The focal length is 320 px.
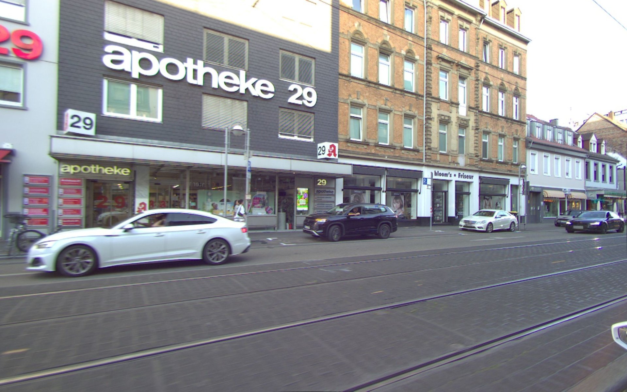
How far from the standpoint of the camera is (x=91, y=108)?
1298cm

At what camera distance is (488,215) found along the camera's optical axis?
66.4 ft

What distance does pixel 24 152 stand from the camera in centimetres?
1203

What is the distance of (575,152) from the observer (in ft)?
116

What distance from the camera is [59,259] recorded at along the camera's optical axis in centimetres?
663

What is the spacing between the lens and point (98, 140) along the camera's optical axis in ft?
38.8

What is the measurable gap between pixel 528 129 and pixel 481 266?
3180 centimetres

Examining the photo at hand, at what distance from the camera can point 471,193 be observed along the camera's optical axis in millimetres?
25700

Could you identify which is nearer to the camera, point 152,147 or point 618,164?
point 152,147

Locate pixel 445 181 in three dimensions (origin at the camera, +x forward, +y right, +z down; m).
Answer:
(24.74, 9.97, -1.24)

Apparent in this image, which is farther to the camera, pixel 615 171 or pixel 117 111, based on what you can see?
pixel 615 171

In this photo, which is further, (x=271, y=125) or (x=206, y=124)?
(x=271, y=125)

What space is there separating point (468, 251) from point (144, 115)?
45.3ft

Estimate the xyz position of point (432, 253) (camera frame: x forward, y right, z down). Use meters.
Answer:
(9.33, 3.38, 1.54)

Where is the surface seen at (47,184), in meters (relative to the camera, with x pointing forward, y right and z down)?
(12.36, -10.31, -0.52)

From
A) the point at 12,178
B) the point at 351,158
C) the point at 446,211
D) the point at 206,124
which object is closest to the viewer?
the point at 12,178

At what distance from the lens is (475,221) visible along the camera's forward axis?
19.9 meters

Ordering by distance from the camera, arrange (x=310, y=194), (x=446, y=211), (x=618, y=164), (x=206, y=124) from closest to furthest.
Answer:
(x=206, y=124), (x=310, y=194), (x=446, y=211), (x=618, y=164)

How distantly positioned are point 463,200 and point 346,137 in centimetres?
1273

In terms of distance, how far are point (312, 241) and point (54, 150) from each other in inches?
383

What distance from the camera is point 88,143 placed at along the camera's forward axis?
1167 centimetres

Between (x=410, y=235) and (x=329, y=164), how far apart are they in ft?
17.7

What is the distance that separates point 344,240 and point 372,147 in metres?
8.99
